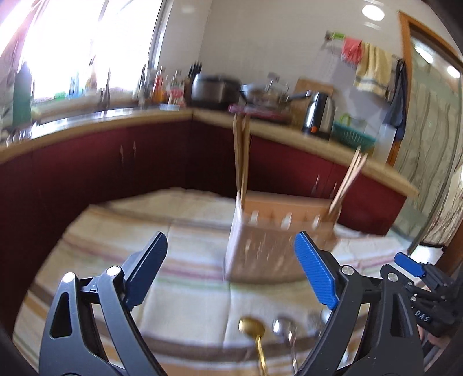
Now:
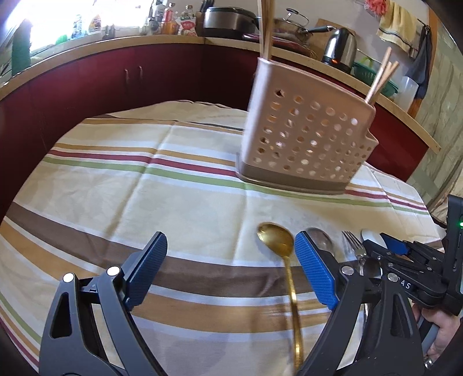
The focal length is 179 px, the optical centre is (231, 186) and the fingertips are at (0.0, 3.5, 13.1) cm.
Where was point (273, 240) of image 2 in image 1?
[250, 328]
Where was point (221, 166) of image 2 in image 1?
[211, 272]
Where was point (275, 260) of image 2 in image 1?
[251, 340]
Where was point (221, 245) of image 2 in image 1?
[214, 333]
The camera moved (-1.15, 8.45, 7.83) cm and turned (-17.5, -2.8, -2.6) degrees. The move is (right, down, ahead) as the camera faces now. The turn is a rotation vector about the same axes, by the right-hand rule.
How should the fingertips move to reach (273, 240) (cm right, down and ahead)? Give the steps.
Same point in image 1: (250, 328)
Lens distortion: large, but it has little effect on this depth
Corrected for the turn = (250, 328) rotated by (17.5, 2.8, 2.6) degrees = (251, 256)
Shift in x = 251 - 273 = -22 px
Pixels from centre = 251 - 231 = 20 px
Depth = (focal length · move right - pixels from centre · move ahead) / shift = (179 · (-1.15) - 20 · 7.83) / (-22) = (-205.85 - 156.6) / (-22) = -362.45 / (-22) = 16.5 cm
Right of the camera ≈ 4.1 cm
Down from the camera ≈ 5.3 cm
From the fingertips = (right, down, depth) - fingertips = (4.1, 5.3, 16.5) - (0.0, 3.5, 13.1) = (4.1, 1.8, 3.4) cm
Would closing now pinch that exact spot? no
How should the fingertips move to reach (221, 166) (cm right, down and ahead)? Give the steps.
Same point in image 1: (211, 272)
Lens distortion: too large to triangulate
Depth ≈ 24.1 cm
Right of the camera = (x - centre x) · depth / focal length = (221 - 231) · 24.1 / 179 = -1.3 cm
Down from the camera = (y - centre y) · depth / focal length = (166 - 186) · 24.1 / 179 = -2.7 cm
From the fingertips = (right, down, depth) - fingertips = (-1.3, -2.7, 24.1) - (0.0, 3.5, 13.1) = (-1.3, -6.2, 11.0) cm
Would closing now pinch that exact spot? no
